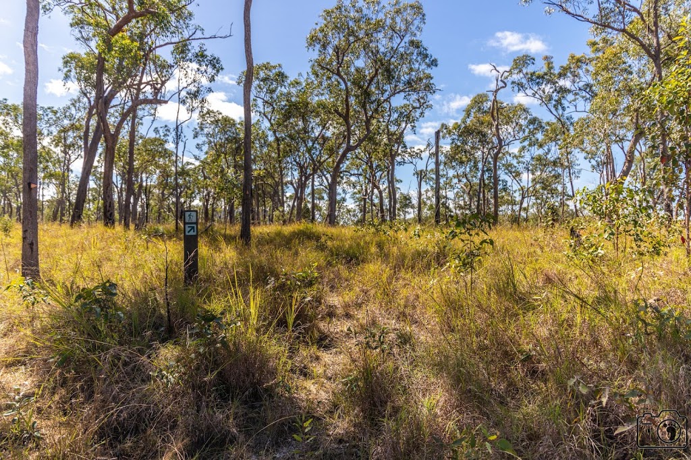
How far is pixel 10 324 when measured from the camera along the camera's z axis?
2.60 meters

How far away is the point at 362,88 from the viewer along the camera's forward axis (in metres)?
14.9

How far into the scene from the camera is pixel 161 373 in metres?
2.07

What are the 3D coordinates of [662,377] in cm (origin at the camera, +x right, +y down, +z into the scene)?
(177, 82, 161)

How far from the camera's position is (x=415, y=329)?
2.89 meters

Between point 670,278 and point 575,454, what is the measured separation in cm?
244

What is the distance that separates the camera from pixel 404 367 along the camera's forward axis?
7.41 ft

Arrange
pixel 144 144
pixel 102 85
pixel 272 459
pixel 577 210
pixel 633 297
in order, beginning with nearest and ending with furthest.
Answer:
1. pixel 272 459
2. pixel 633 297
3. pixel 577 210
4. pixel 102 85
5. pixel 144 144

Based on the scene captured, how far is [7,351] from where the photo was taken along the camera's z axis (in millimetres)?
2291

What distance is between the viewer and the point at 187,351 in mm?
2215

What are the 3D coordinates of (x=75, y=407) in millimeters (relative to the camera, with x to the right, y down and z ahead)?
(-1745, 1148, 1860)

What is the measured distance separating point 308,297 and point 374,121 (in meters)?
17.4

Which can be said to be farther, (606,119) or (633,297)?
(606,119)

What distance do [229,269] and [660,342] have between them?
4321 mm

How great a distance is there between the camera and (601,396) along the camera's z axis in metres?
1.61

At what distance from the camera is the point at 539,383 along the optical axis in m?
1.89

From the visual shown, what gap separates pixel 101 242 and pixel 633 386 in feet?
26.2

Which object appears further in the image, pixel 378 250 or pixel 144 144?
pixel 144 144

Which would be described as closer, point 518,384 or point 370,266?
point 518,384

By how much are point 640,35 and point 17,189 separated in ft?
176

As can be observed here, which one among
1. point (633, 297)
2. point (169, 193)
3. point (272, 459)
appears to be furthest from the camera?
point (169, 193)

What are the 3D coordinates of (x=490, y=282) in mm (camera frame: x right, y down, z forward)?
(1593, 580, 3156)

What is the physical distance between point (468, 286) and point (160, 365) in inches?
117
